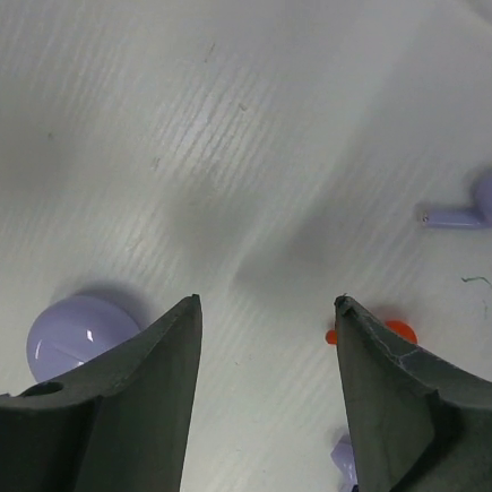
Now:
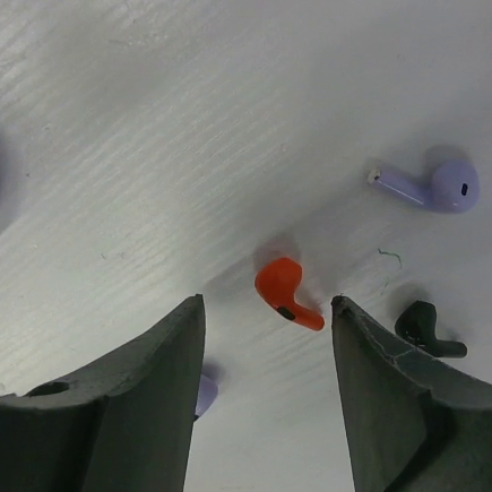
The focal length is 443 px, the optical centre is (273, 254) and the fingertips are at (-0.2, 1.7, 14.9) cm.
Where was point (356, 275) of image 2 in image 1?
[454, 307]
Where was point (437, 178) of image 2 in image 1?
[479, 198]
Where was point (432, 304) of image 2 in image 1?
out of view
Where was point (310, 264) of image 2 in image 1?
[410, 314]
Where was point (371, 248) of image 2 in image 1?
[455, 279]
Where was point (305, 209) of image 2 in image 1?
[381, 268]
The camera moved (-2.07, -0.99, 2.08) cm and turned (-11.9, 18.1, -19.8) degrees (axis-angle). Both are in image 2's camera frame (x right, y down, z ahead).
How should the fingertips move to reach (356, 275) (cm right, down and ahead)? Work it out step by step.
Match in image 1: (454, 307)
Lens distortion: small
Corrected for the turn = (454, 307) rotated by (11.9, -18.1, 19.8) degrees = (295, 246)
Shift in x = 295 − 356 = -61 px
Pixels from centre = 295 − 273 = 22 px
Depth = (focal length × move right − pixels from centre × move ahead) ÷ shift = (443 × (-2.07) − 22 × 2.08) ÷ (-61) = (-917.01 − 45.76) ÷ (-61) = -962.77 ÷ (-61) = 15.8 cm
Right of the camera = (x − centre x) × depth ÷ focal length = (356 − 273) × 15.8 ÷ 443 = 3.0 cm
Down from the camera = (y − centre y) × depth ÷ focal length = (275 − 254) × 15.8 ÷ 443 = 0.7 cm
From the fingertips = (right, down, depth) − fingertips = (3.0, 0.7, 15.8) − (-0.2, 1.7, 14.9) = (3.2, -1.0, 0.9) cm
If I closed now, would that point be between the fingertips? maybe
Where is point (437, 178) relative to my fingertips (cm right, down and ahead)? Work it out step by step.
Match in image 1: (479, 198)
Lens distortion: small
Corrected for the turn = (479, 198) rotated by (11.9, -18.1, 19.8) degrees = (353, 159)
Shift in x = 353 − 437 = -84 px
Pixels from centre = 353 − 273 = 80 px
Depth = (focal length × move right − pixels from centre × move ahead) ÷ shift = (443 × (-2.07) − 80 × 2.08) ÷ (-84) = (-917.01 − 166.4) ÷ (-84) = -1083.41 ÷ (-84) = 12.9 cm
Right of the camera = (x − centre x) × depth ÷ focal length = (437 − 273) × 12.9 ÷ 443 = 4.8 cm
Down from the camera = (y − centre y) × depth ÷ focal length = (178 − 254) × 12.9 ÷ 443 = -2.2 cm
From the fingertips = (right, down, depth) − fingertips = (4.8, -2.2, 12.9) − (-0.2, 1.7, 14.9) = (5.0, -3.9, -2.0) cm
If I closed now, would that point be between the fingertips? no
